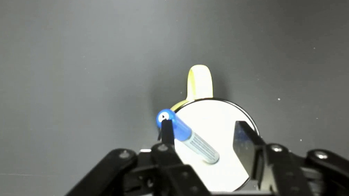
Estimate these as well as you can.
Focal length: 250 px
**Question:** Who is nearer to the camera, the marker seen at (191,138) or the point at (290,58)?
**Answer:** The marker seen at (191,138).

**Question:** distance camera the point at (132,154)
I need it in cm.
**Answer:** Around 11.7cm.

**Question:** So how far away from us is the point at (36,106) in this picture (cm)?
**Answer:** Around 30.6cm.

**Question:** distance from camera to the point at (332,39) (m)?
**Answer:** Around 0.332m.

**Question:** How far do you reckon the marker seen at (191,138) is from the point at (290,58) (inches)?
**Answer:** Around 7.5in.

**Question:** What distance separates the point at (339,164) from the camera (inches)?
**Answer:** Around 4.5in.

